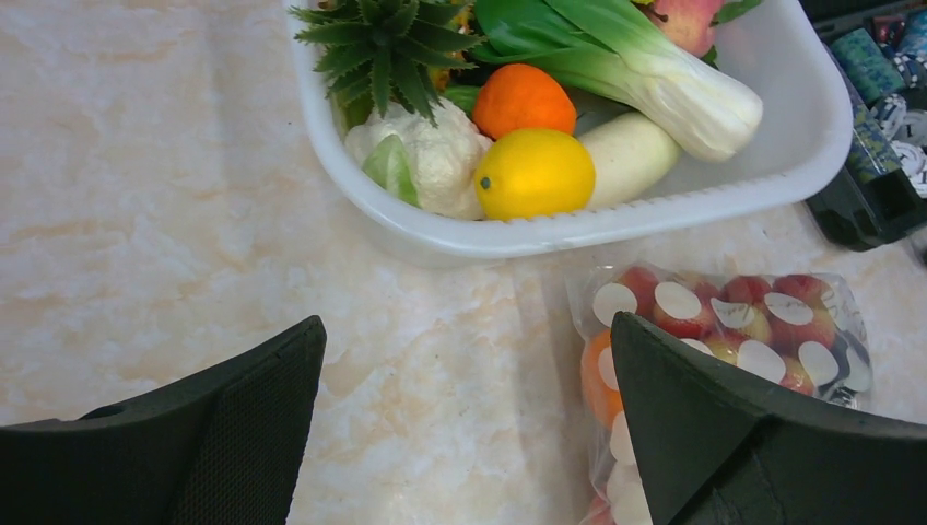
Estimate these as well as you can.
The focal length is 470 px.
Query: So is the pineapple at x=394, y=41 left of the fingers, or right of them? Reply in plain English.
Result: To line up with the pineapple at x=394, y=41, the gripper must shift left.
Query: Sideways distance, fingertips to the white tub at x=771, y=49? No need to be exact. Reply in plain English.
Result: The sideways correction needed to align the end effector with the white tub at x=771, y=49 is 0.22 m right.
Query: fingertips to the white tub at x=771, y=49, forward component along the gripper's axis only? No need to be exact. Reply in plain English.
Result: The remaining forward travel before the fingers are even with the white tub at x=771, y=49 is 0.26 m.
